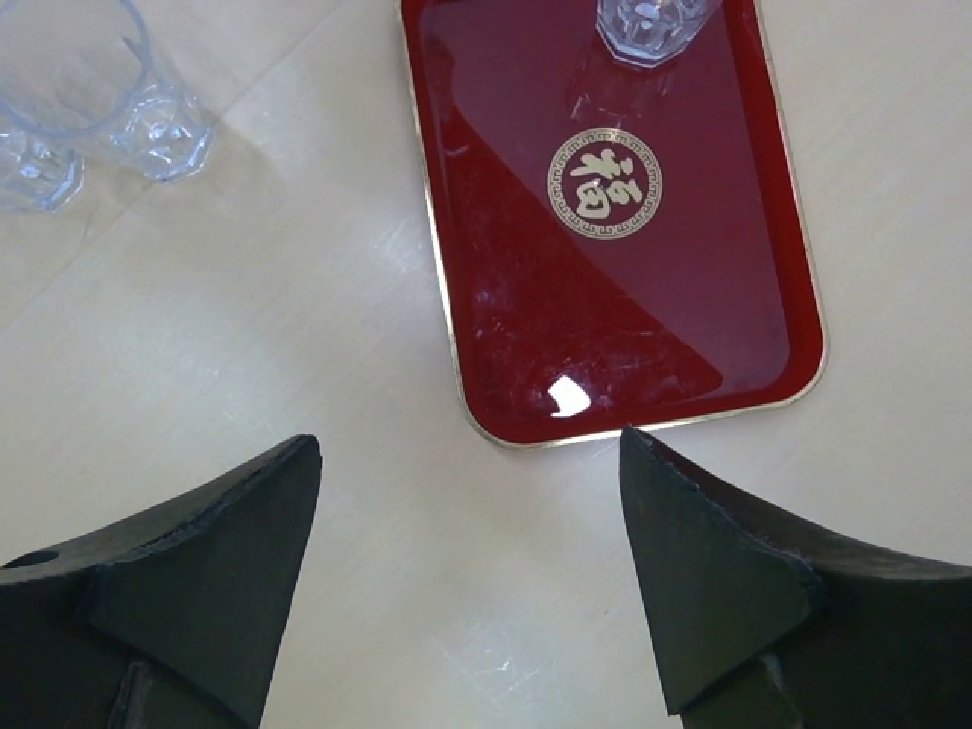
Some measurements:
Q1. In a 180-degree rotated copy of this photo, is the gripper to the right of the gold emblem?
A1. yes

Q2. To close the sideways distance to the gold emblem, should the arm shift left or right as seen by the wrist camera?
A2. right

